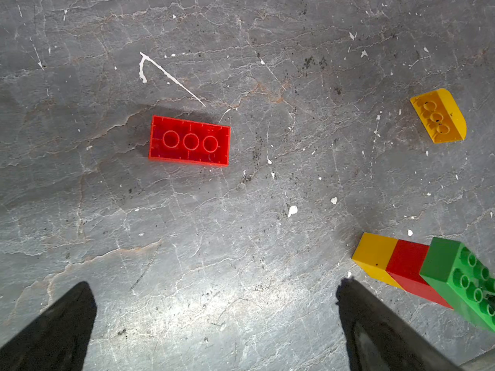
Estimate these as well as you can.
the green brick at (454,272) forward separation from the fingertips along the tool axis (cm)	6.4
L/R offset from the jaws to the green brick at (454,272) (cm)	16.7 to the right
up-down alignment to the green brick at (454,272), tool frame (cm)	6.3 down
